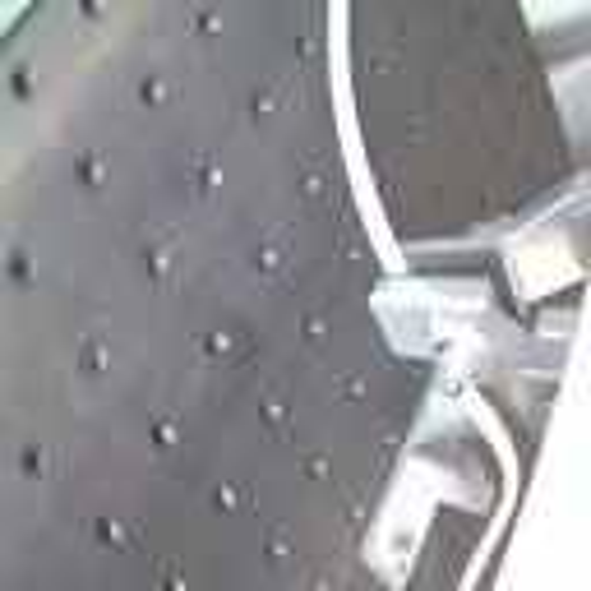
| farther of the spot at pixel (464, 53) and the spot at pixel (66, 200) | the spot at pixel (464, 53) |
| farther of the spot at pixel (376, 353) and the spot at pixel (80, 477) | the spot at pixel (376, 353) |
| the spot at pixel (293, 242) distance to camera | 148 millimetres |
